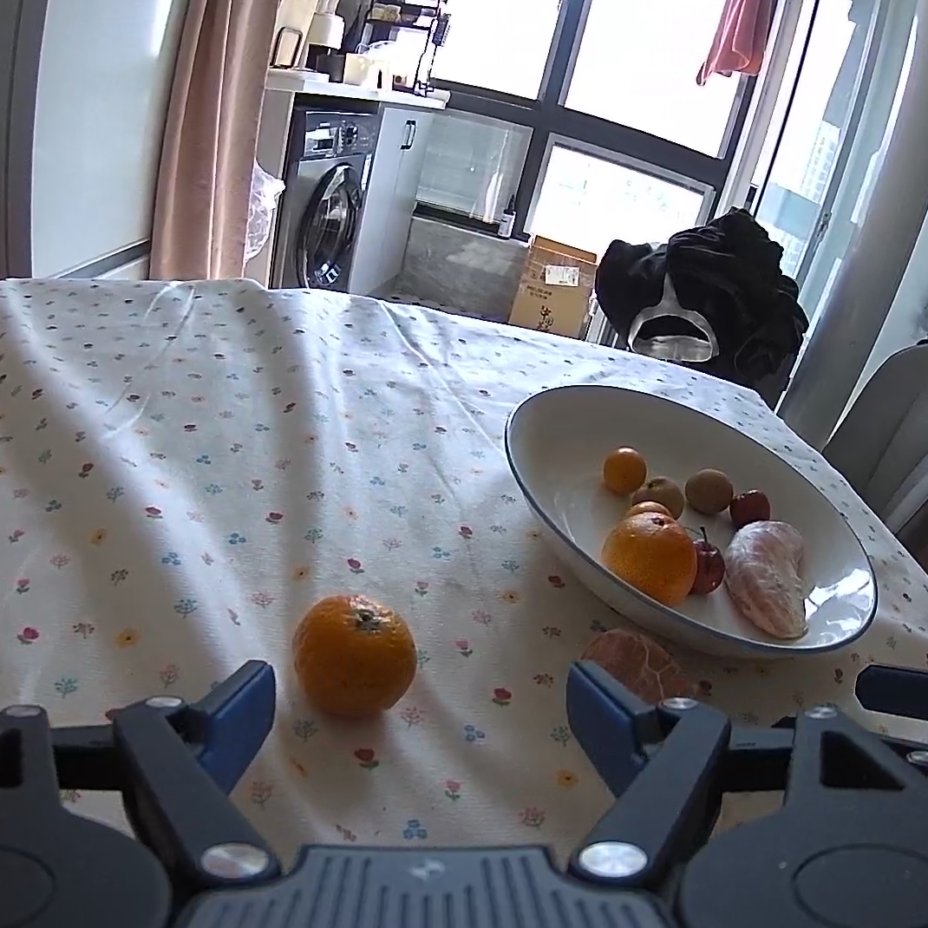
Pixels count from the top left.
Please check if the round orange mandarin's width goes beyond 2 cm.
yep
From where this photo was taken, how far away is the round orange mandarin?
approx. 18.6 cm
